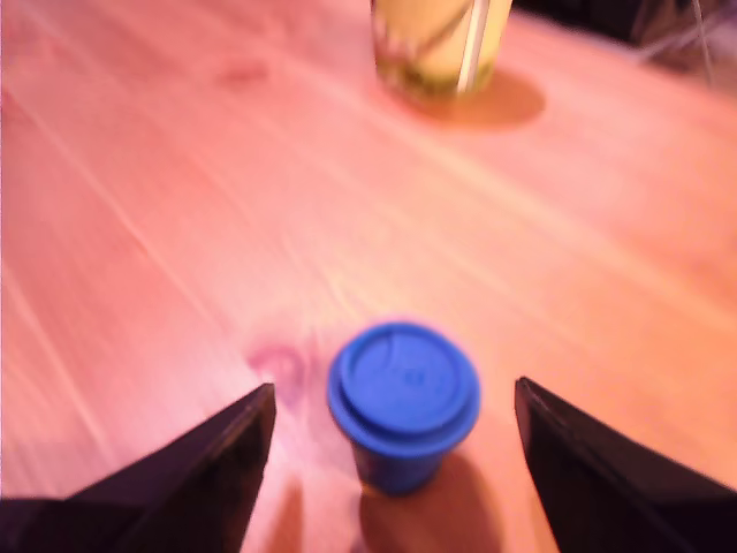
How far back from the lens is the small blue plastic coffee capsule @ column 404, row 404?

approx. 11.5 cm

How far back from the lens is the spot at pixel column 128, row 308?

approx. 18.6 cm

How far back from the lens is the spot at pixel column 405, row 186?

approx. 23.9 cm

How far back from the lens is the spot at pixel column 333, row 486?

approx. 14.3 cm

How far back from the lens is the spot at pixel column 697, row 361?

approx. 17.4 cm

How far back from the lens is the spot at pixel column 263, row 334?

approx. 17.9 cm

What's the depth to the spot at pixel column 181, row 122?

approx. 27.5 cm

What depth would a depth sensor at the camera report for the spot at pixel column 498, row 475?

approx. 14.6 cm

